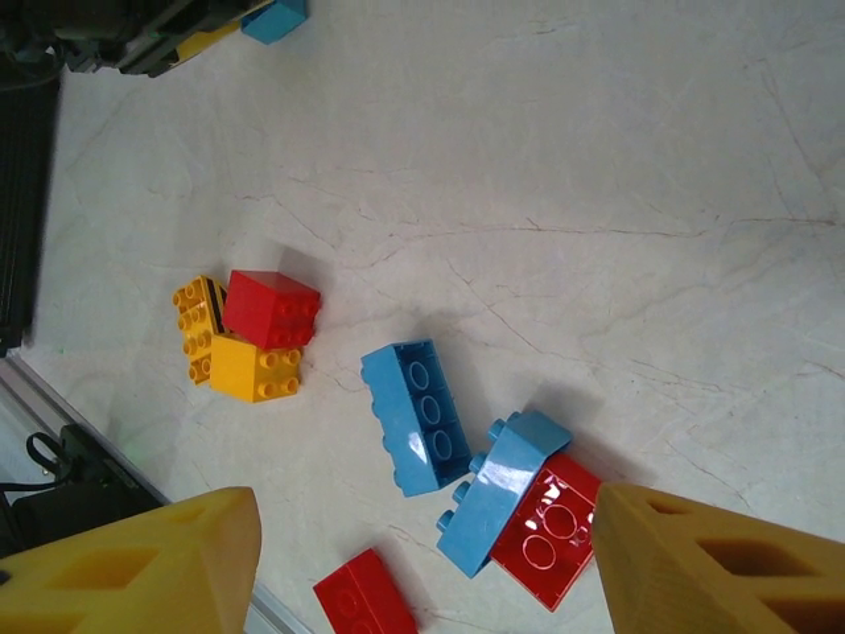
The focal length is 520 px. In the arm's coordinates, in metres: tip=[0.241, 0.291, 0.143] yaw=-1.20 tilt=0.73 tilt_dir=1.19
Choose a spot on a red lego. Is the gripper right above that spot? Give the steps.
Red lego: pixel (544, 547)
Spot straight below the gripper: (606, 410)
Error right in the picture ≈ -0.020 m
Error up in the picture ≈ -0.051 m
Picture right, in the arm's axes = (cos(yaw), sin(yaw)) = (cos(-1.20), sin(-1.20)) = (0.362, -0.932)
Picture up, in the arm's axes = (-sin(yaw), cos(yaw)) = (0.932, 0.362)
Move = error right × picture right + error up × picture up = -0.020 × (0.362, -0.932) + (-0.051) × (0.932, 0.362) = (-0.055, 0.000) m
Target = tip + move = (0.241, 0.291) + (-0.055, 0.000) = (0.186, 0.291) m
Length of the move = √((-0.055)² + 0.000²) = 0.055 m
Lined up (within 0.02 m)? 0.055 ≥ 0.02, so no
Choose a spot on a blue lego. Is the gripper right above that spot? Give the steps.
Blue lego: pixel (424, 441)
Spot straight below the gripper: (606, 410)
Error right in the picture ≈ -0.067 m
Error up in the picture ≈ -0.014 m
Picture right, in the arm's axes = (cos(yaw), sin(yaw)) = (cos(-1.20), sin(-1.20)) = (0.362, -0.932)
Picture up, in the arm's axes = (-sin(yaw), cos(yaw)) = (0.932, 0.362)
Move = error right × picture right + error up × picture up = -0.067 × (0.362, -0.932) + (-0.014) × (0.932, 0.362) = (-0.037, 0.057) m
Target = tip + move = (0.241, 0.291) + (-0.037, 0.057) = (0.204, 0.348) m
Length of the move = √((-0.037)² + 0.057²) = 0.068 m
Lined up (within 0.02 m)? 0.068 ≥ 0.02, so no
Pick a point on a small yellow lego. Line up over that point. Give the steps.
Small yellow lego: pixel (254, 375)
Spot straight below the gripper: (606, 410)
Error right in the picture ≈ -0.172 m
Error up in the picture ≈ 0.009 m
Picture right, in the arm's axes = (cos(yaw), sin(yaw)) = (cos(-1.20), sin(-1.20)) = (0.362, -0.932)
Picture up, in the arm's axes = (-sin(yaw), cos(yaw)) = (0.932, 0.362)
Move = error right × picture right + error up × picture up = -0.172 × (0.362, -0.932) + 0.009 × (0.932, 0.362) = (-0.054, 0.164) m
Target = tip + move = (0.241, 0.291) + (-0.054, 0.164) = (0.187, 0.455) m
Length of the move = √((-0.054)² + 0.164²) = 0.173 m
Lined up to begin with (within 0.02 m)? 0.173 ≥ 0.02, so no
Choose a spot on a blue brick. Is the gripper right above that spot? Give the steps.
Blue brick: pixel (271, 23)
Spot straight below the gripper: (606, 410)
Error right in the picture ≈ -0.168 m
Error up in the picture ≈ 0.200 m
Picture right, in the arm's axes = (cos(yaw), sin(yaw)) = (cos(-1.20), sin(-1.20)) = (0.362, -0.932)
Picture up, in the arm's axes = (-sin(yaw), cos(yaw)) = (0.932, 0.362)
Move = error right × picture right + error up × picture up = -0.168 × (0.362, -0.932) + 0.200 × (0.932, 0.362) = (0.126, 0.229) m
Target = tip + move = (0.241, 0.291) + (0.126, 0.229) = (0.367, 0.520) m
Length of the move = √(0.126² + 0.229²) = 0.261 m
Lined up (within 0.02 m)? 0.261 ≥ 0.02, so no
